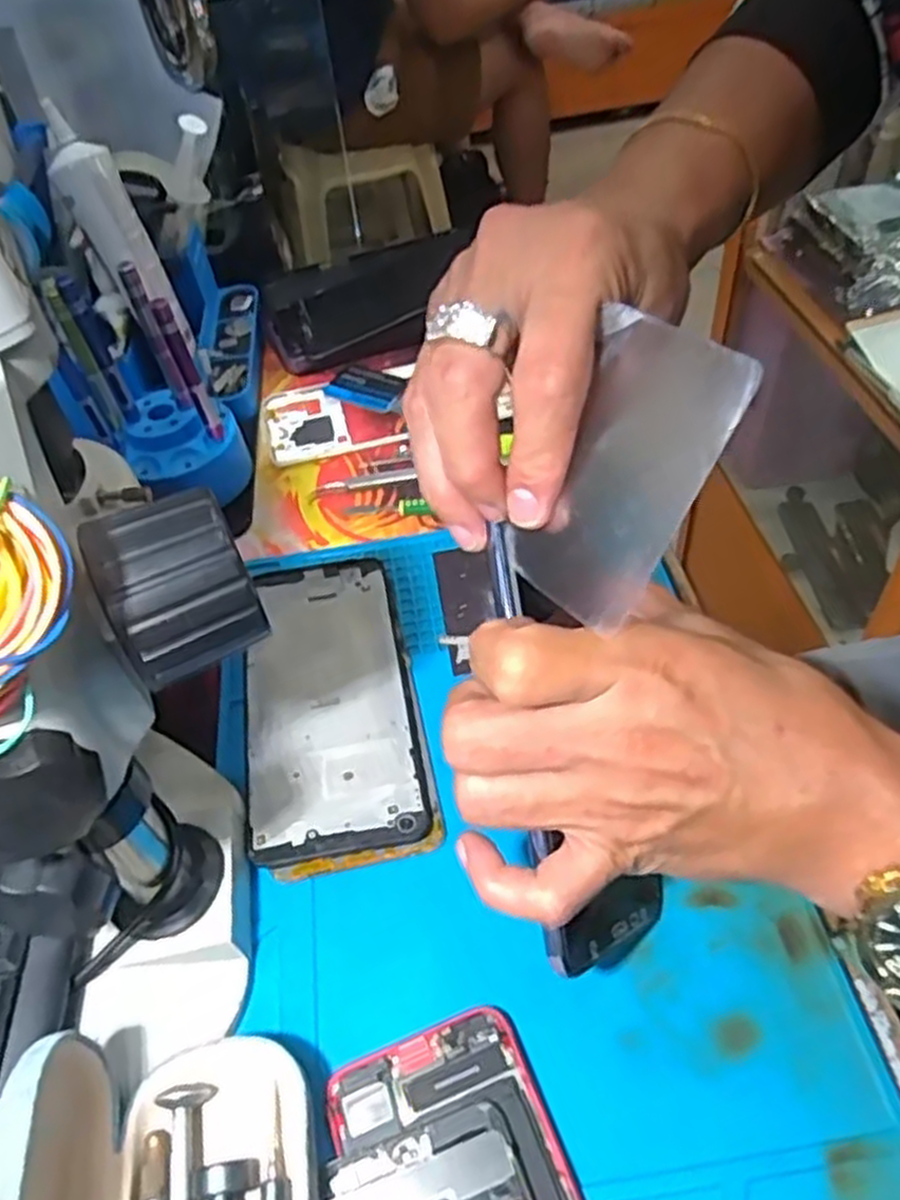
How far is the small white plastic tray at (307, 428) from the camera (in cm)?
54.4
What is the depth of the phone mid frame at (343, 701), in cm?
38.5
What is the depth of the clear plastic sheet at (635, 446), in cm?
24.3
